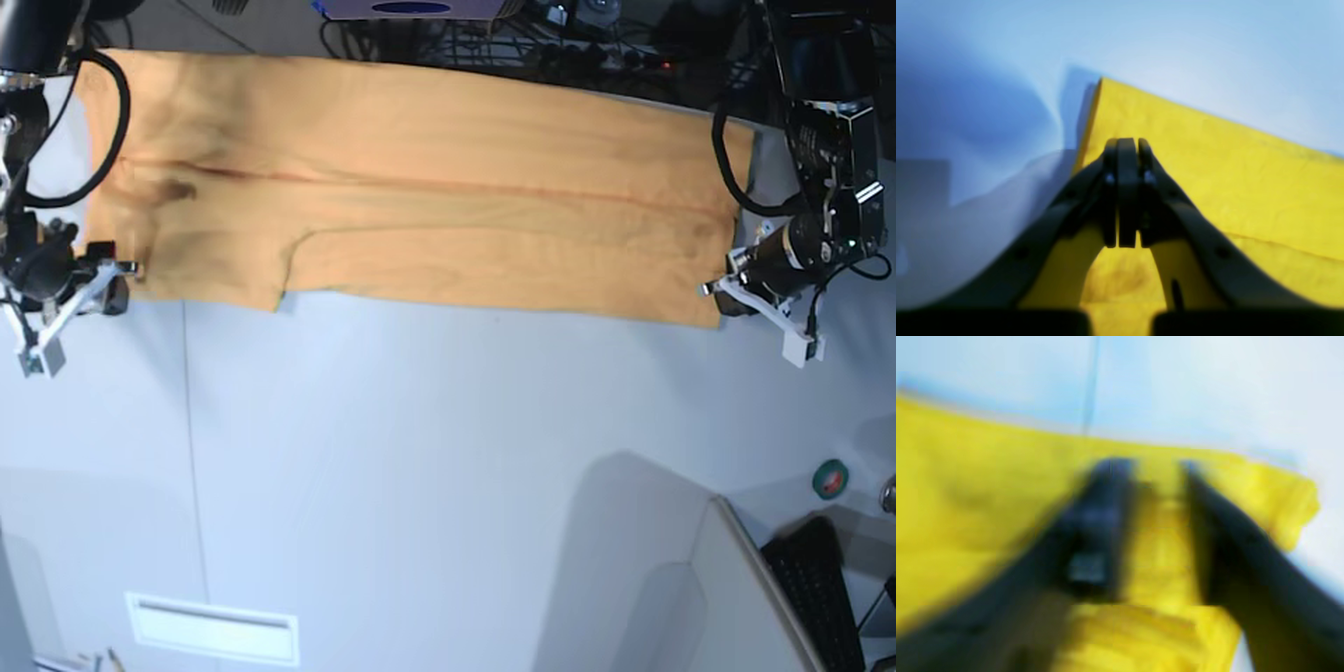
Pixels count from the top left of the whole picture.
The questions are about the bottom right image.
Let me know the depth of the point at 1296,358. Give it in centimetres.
16.2cm.
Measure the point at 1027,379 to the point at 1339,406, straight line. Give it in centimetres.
16.6cm.
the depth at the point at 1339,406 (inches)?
6.4in.
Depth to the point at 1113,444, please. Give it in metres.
0.183m.
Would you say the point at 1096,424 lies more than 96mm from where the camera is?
Yes.
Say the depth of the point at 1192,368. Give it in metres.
0.173m.
